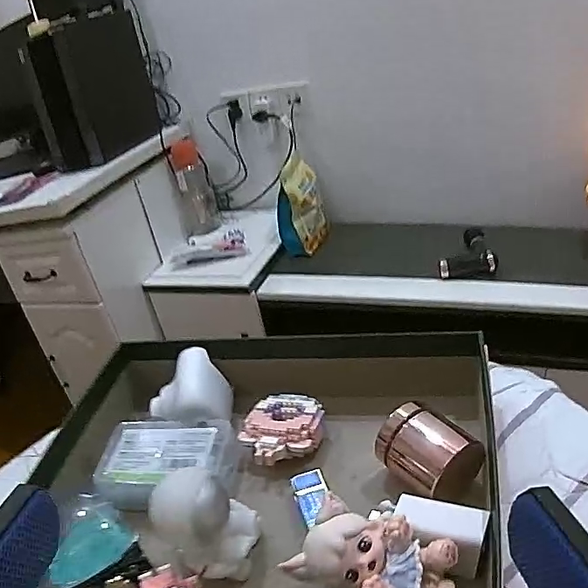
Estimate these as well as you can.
Width across the pink toy located at (278, 428), please.
~5.7 cm
Between the doll located at (375, 563) and the pink toy located at (278, 428), which is nearer the lens?
the doll
